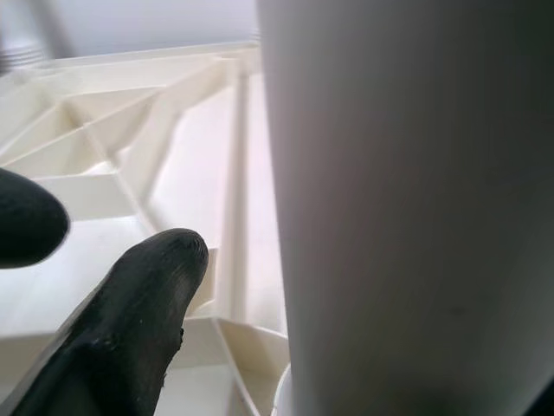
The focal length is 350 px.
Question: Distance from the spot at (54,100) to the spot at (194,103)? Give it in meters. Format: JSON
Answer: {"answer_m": 0.162}

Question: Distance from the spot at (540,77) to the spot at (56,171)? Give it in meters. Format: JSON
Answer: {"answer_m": 0.311}

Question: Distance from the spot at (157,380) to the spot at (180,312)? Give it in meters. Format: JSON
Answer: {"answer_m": 0.014}

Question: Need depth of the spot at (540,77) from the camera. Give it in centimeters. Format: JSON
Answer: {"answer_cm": 3.0}

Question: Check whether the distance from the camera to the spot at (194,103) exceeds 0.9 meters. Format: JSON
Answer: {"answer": false}

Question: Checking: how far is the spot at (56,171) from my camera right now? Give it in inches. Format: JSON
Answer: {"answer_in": 10.7}

